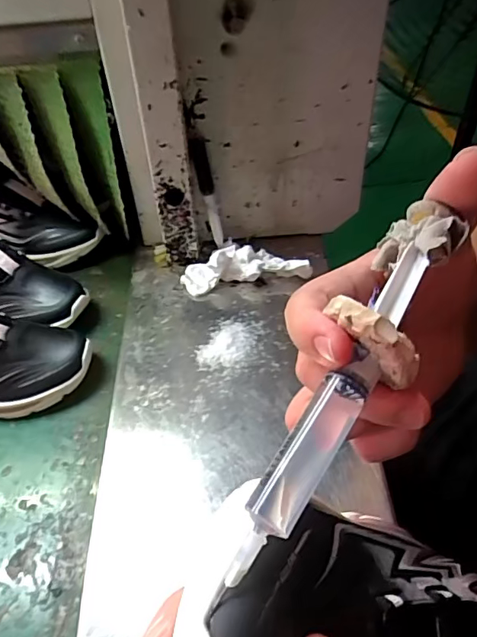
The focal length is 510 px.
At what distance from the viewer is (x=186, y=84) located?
483 mm

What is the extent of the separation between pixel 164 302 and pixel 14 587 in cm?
30.2

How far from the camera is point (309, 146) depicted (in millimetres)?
544

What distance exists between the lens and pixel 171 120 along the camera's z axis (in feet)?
1.558

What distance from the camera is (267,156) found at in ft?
1.803

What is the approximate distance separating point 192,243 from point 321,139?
179 mm

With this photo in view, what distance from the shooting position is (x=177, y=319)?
54.5 centimetres

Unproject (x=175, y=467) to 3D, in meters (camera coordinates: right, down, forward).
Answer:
(-0.053, 0.126, 0.426)

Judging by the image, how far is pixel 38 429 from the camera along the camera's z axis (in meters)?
0.490

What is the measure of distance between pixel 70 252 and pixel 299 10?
1.204 ft

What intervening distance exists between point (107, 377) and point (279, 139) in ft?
1.018

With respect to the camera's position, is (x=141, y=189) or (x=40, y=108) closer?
(x=40, y=108)

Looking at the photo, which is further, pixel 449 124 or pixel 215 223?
pixel 449 124

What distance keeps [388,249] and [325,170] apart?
38.4cm

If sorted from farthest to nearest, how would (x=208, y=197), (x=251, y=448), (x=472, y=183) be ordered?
1. (x=208, y=197)
2. (x=251, y=448)
3. (x=472, y=183)

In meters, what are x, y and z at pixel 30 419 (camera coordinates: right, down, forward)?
(-0.208, 0.101, 0.499)

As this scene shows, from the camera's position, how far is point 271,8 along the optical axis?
439 millimetres

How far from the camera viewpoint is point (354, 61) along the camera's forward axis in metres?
0.490

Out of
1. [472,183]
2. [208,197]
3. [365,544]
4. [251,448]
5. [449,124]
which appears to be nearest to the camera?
[472,183]

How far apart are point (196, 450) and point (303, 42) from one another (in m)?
0.388

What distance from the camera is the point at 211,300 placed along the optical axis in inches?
22.48

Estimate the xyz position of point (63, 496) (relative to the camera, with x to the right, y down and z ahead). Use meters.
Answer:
(-0.155, 0.157, 0.442)

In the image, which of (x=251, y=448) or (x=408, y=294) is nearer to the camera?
(x=408, y=294)
